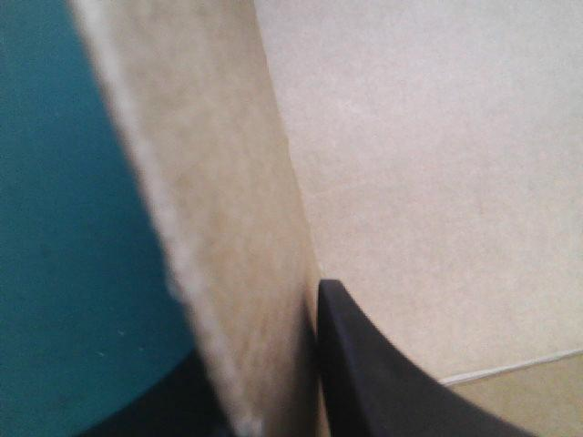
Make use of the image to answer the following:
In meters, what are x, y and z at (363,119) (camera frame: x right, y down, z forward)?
(0.028, -0.029, 0.168)

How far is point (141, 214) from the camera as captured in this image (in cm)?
17.9

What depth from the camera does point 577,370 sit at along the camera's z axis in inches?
7.56

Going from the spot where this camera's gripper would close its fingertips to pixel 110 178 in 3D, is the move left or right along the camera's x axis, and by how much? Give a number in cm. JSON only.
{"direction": "left", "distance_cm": 7.0}

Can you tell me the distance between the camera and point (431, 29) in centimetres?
16.1

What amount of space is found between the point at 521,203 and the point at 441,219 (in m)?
0.030

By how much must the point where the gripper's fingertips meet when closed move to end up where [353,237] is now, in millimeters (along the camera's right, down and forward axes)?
(25, -15, 58)

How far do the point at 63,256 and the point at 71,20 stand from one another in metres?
0.091

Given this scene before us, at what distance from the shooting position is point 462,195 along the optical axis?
0.174 metres

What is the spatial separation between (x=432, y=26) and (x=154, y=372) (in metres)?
0.177

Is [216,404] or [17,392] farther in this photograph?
[17,392]

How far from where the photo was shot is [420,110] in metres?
0.167

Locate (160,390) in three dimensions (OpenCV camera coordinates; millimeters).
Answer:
(-20, 30, 71)

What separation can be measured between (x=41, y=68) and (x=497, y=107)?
168 millimetres

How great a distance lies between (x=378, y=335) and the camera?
88mm

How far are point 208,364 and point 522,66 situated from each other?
15.0 centimetres

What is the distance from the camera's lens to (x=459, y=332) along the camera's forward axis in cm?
19.0

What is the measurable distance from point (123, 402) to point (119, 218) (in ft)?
0.276

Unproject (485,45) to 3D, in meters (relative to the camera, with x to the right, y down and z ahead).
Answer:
(0.070, -0.054, 0.162)

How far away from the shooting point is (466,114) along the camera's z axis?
16.7 centimetres

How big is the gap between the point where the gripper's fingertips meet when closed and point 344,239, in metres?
0.064

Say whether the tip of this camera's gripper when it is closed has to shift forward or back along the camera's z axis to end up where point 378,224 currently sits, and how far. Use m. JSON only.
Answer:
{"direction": "forward", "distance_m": 0.057}

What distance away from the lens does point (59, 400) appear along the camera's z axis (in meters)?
0.199

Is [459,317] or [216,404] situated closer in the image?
[216,404]
